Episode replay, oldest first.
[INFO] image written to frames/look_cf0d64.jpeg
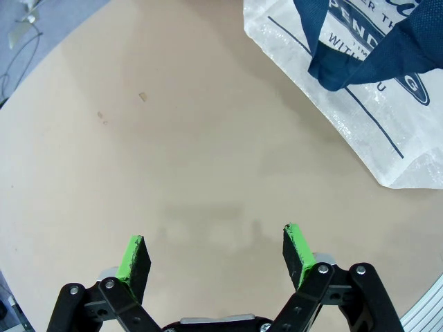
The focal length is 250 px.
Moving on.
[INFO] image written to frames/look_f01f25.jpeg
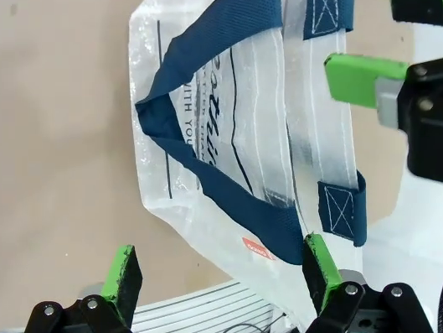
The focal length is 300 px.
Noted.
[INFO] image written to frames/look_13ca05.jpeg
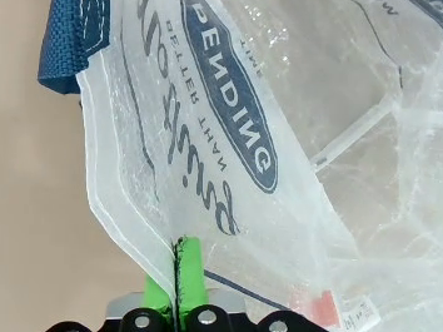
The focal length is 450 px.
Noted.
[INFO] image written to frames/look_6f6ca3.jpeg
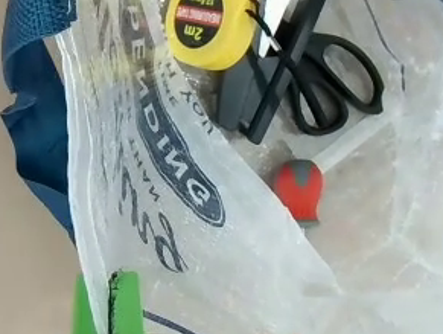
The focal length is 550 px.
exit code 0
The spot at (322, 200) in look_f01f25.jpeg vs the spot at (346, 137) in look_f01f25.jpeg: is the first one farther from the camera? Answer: Yep.
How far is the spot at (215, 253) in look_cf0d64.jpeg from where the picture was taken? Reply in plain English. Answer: In camera coordinates, the spot at (215, 253) in look_cf0d64.jpeg has a depth of 25 centimeters.
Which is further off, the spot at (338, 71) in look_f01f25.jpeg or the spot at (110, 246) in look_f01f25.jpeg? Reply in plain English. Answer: Of the spot at (338, 71) in look_f01f25.jpeg and the spot at (110, 246) in look_f01f25.jpeg, the one sitting further away is the spot at (110, 246) in look_f01f25.jpeg.
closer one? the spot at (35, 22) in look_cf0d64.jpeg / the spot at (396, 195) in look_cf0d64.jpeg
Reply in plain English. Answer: Of the spot at (35, 22) in look_cf0d64.jpeg and the spot at (396, 195) in look_cf0d64.jpeg, the one in front from the camera's view is the spot at (396, 195) in look_cf0d64.jpeg.
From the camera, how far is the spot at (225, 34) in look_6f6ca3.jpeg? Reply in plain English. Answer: Seen from the camera, the spot at (225, 34) in look_6f6ca3.jpeg lies at a depth of 33 centimeters.
